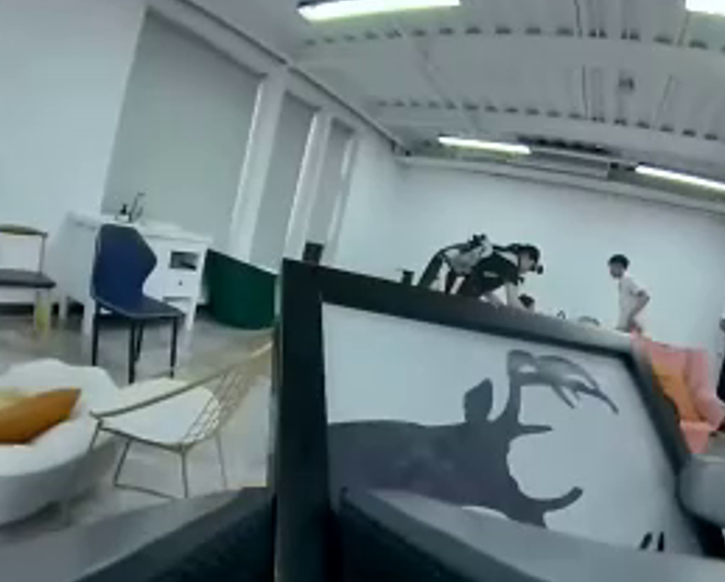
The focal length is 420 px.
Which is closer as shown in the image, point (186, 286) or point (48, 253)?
point (48, 253)

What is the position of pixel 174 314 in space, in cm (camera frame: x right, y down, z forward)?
(-104.3, 14.0, 220.7)

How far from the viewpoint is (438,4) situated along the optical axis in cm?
230.2

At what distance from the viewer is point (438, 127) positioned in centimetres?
506.2

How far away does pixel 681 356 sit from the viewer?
8.789 feet

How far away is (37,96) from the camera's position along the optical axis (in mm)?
2177

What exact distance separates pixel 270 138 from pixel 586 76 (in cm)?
309.6

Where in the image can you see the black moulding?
[303,479]

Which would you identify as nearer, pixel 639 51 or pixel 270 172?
pixel 639 51

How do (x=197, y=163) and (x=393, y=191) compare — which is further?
(x=393, y=191)

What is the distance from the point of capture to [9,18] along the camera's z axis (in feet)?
6.046

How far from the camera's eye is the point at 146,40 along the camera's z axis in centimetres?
284.5

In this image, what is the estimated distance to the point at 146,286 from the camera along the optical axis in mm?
2882

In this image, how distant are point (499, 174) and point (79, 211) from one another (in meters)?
4.905

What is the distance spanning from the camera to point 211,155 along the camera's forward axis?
377.4 centimetres

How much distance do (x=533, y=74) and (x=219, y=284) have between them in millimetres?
3471

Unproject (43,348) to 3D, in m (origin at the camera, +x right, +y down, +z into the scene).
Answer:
(-1.916, 0.369, 2.115)

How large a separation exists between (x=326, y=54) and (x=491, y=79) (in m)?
1.660
